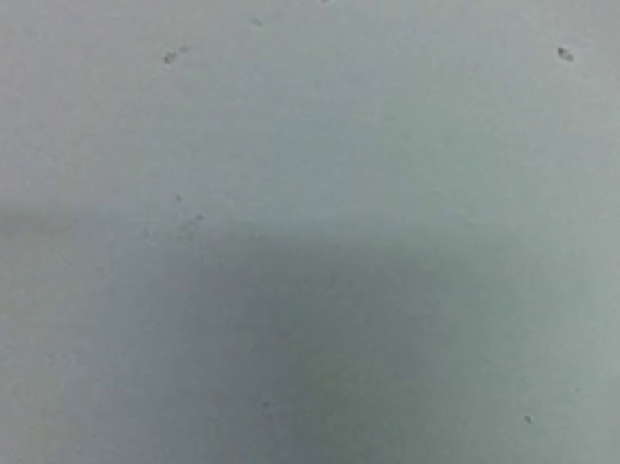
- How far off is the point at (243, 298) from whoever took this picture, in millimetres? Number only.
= 135
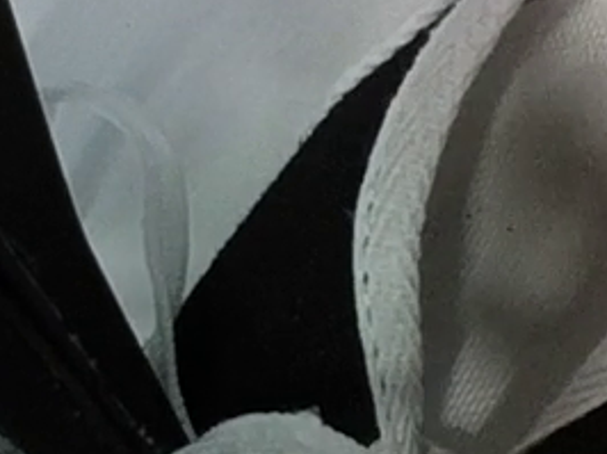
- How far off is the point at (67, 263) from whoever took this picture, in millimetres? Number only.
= 71
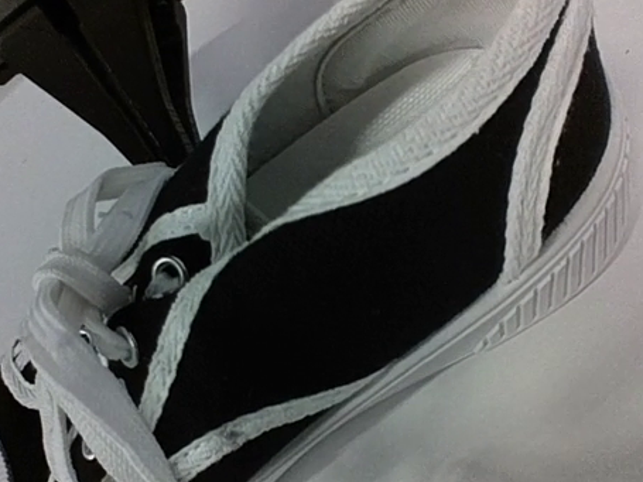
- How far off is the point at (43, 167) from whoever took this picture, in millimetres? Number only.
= 241
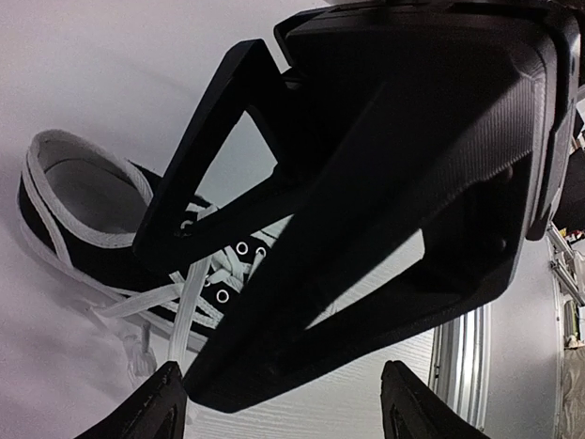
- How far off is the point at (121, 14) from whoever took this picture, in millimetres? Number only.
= 272
